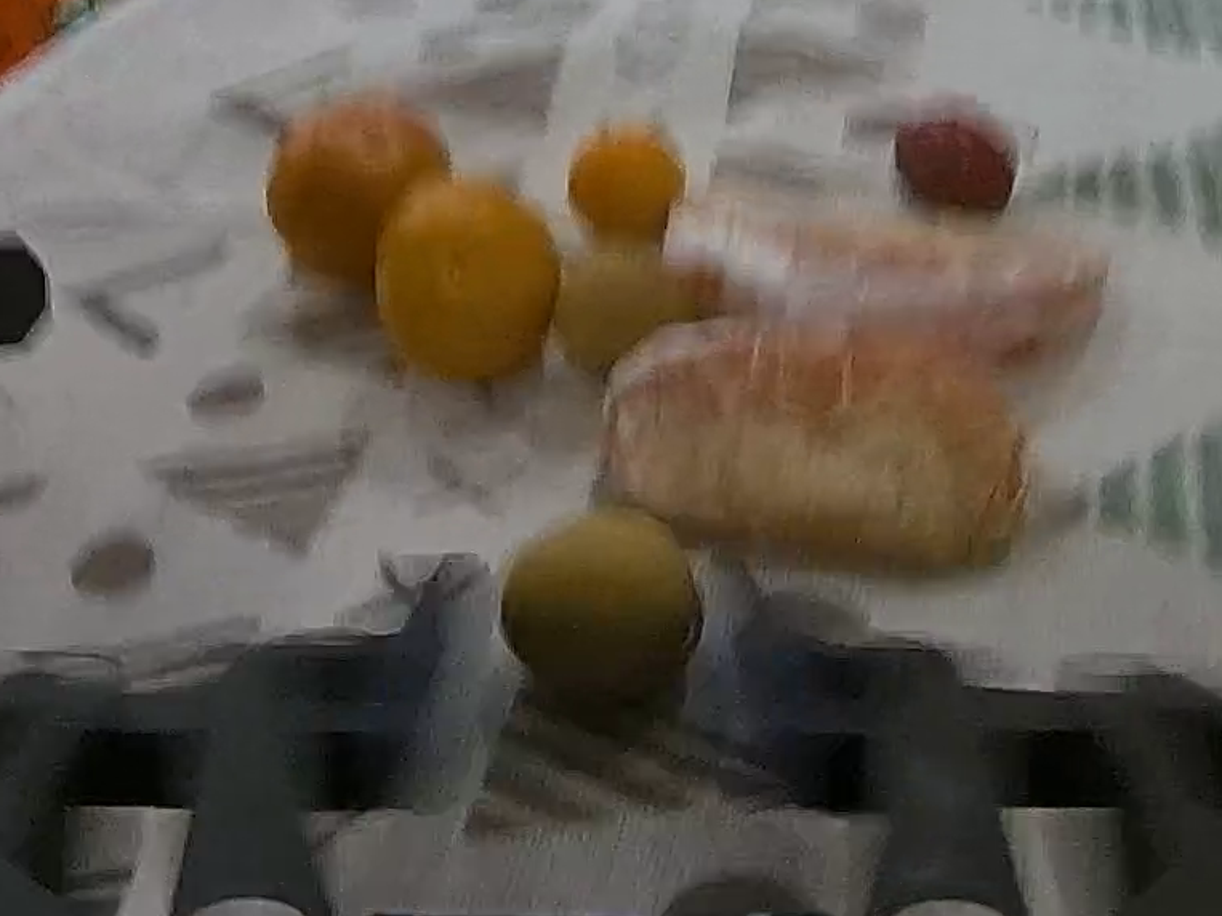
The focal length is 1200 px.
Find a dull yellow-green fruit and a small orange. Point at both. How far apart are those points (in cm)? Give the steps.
Dull yellow-green fruit: at (598, 598), depth ≈ 13.1 cm
Small orange: at (625, 178), depth ≈ 24.5 cm
Offset across the image ≈ 5.8 cm
Depth offset = 24.5 − 13.1 = 11.4 cm
Distance = √(offset across the image² + depth offset²) = √(5.8² + 11.4²) = 12.8 cm
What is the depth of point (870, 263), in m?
0.201
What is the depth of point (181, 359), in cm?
25.3
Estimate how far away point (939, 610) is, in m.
0.162
